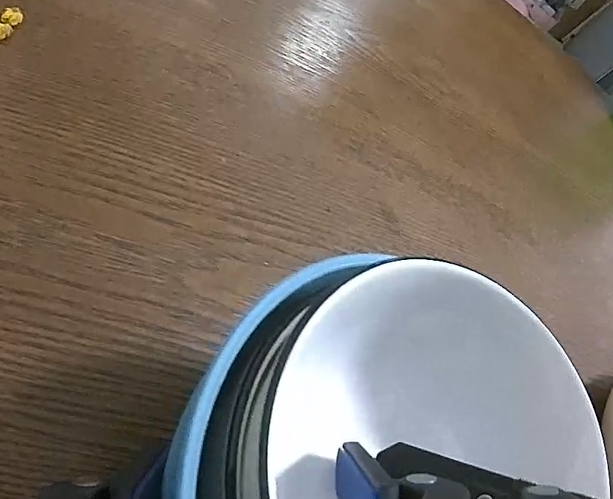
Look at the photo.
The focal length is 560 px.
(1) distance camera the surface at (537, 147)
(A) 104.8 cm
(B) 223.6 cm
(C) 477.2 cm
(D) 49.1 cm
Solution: (D) 49.1 cm
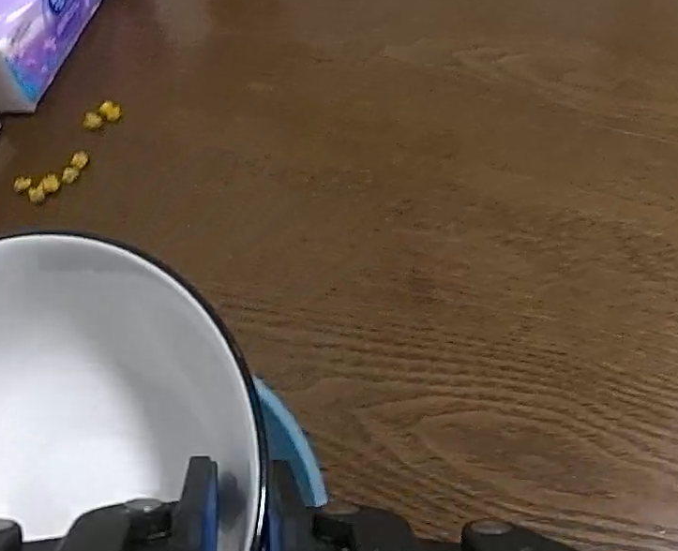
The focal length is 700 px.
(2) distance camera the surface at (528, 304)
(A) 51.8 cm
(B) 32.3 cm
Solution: (B) 32.3 cm
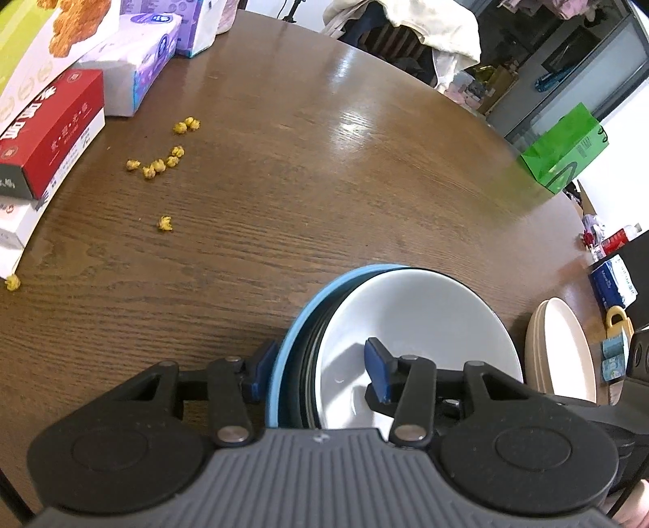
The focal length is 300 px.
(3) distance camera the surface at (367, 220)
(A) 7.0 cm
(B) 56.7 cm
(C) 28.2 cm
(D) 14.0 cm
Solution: (C) 28.2 cm
